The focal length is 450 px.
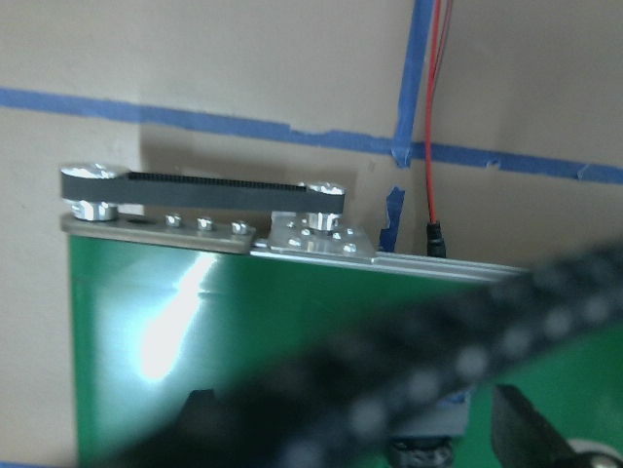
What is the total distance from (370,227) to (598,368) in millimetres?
132

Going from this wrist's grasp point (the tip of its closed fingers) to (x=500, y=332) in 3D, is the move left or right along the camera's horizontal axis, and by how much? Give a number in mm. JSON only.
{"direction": "right", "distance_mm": 67}

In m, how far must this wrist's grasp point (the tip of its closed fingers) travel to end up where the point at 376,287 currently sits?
0.055

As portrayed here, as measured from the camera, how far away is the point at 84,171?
186mm

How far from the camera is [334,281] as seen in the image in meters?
0.199

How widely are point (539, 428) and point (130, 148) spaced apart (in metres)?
0.229

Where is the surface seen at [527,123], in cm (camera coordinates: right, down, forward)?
(11.8, -6.2, 24.9)

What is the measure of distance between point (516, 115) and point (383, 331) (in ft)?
0.481

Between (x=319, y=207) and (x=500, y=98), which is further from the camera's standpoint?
(x=500, y=98)

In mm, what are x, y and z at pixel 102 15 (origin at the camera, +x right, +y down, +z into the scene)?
(-108, -113, 231)

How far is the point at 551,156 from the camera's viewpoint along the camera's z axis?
0.255 meters

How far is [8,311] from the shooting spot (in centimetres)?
27.3

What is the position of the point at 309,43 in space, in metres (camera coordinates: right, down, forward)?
(-0.003, -0.101, 0.236)

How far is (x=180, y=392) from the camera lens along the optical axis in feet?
0.698

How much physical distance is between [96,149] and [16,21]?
7.3 centimetres

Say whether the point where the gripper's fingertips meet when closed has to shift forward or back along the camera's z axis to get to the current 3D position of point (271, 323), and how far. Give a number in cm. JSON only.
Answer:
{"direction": "forward", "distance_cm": 4.4}

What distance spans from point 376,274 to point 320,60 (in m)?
0.119

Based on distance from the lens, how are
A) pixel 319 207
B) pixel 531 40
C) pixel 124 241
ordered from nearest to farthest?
1. pixel 124 241
2. pixel 319 207
3. pixel 531 40

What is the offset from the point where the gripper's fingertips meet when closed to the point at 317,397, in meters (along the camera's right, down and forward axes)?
(-0.011, 0.000, 0.000)

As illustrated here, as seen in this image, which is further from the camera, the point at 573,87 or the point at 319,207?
the point at 573,87

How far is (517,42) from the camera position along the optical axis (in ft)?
0.781

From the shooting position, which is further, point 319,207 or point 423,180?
point 423,180

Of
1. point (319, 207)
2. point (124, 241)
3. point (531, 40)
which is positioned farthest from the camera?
point (531, 40)

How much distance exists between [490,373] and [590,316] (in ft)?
0.196

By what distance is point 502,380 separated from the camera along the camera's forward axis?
206 millimetres

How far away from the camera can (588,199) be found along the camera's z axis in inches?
10.29

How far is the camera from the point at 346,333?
18.8 cm
